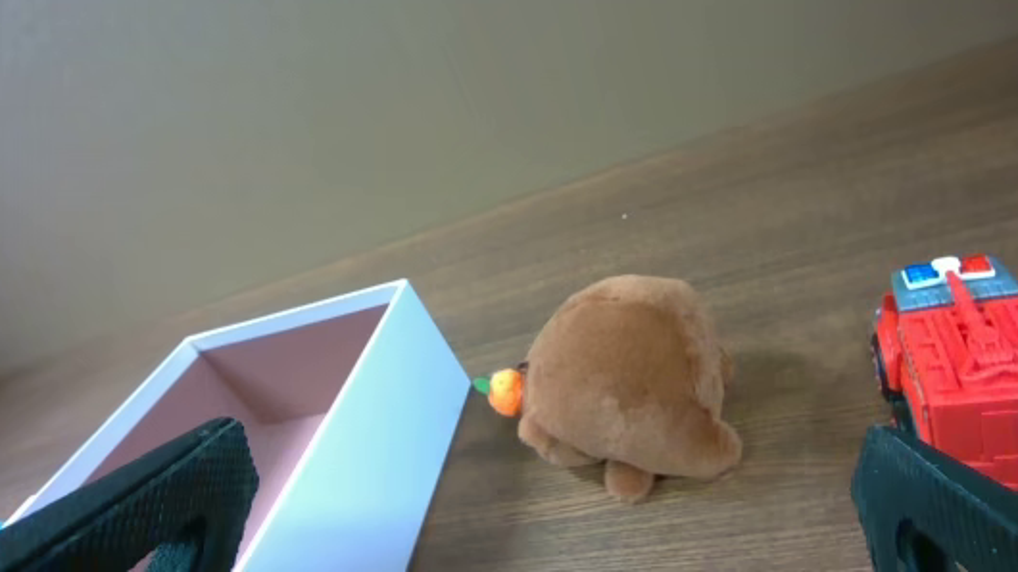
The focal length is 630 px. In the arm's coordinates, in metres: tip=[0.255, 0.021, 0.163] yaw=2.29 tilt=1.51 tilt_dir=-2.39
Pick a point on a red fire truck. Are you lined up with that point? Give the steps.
Red fire truck: pixel (986, 369)
Spot straight below the gripper: below the picture
Gap right in the picture ≈ 0.107 m
Gap up in the picture ≈ 0.091 m
Picture right, in the arm's axes = (cos(yaw), sin(yaw)) = (cos(2.29), sin(2.29)) = (-0.659, 0.752)
Picture up, in the arm's axes = (-sin(yaw), cos(yaw)) = (-0.752, -0.659)
Move = gap right × picture right + gap up × picture up = 0.107 × (-0.659, 0.752) + 0.091 × (-0.752, -0.659) = (-0.139, 0.020) m
Target = tip + move = (0.255, 0.021) + (-0.139, 0.020) = (0.116, 0.041) m
Distance to move = √((-0.139)² + 0.020²) = 0.140 m
Lined up (within 0.02 m)? 0.140 ≥ 0.02, so no
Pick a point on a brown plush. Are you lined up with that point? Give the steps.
Brown plush: pixel (629, 390)
Spot straight below the gripper: below the picture
Gap right in the picture ≈ -0.015 m
Gap up in the picture ≈ 0.135 m
Picture right, in the arm's axes = (cos(yaw), sin(yaw)) = (cos(2.29), sin(2.29)) = (-0.659, 0.752)
Picture up, in the arm's axes = (-sin(yaw), cos(yaw)) = (-0.752, -0.659)
Move = gap right × picture right + gap up × picture up = -0.015 × (-0.659, 0.752) + 0.135 × (-0.752, -0.659) = (-0.092, -0.100) m
Target = tip + move = (0.255, 0.021) + (-0.092, -0.100) = (0.163, -0.079) m
Distance to move = √((-0.092)² + (-0.100)²) = 0.136 m
Lined up (within 0.02 m)? 0.136 ≥ 0.02, so no
